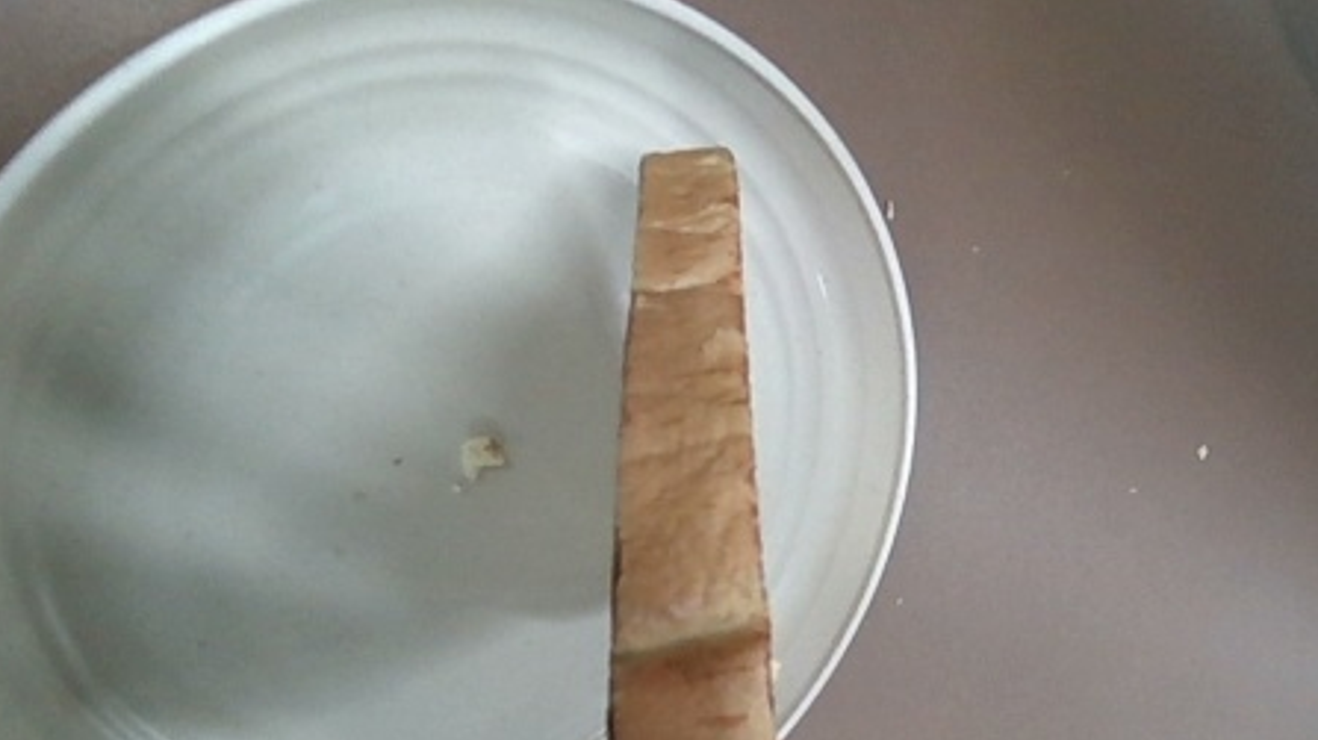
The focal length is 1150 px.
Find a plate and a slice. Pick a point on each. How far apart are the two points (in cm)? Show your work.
Plate: at (178, 529), depth ≈ 20.3 cm
Slice: at (697, 650), depth ≈ 12.4 cm
Offset across the image ≈ 9.8 cm
Depth offset = 20.3 - 12.4 = 7.9 cm
Straight-line distance = sqrt(offset across the image^2 + depth offset^2) = sqrt(9.8^2 + 7.9^2) = 12.6 cm
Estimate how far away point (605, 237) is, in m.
0.229
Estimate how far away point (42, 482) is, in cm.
18.6
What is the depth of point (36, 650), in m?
0.192
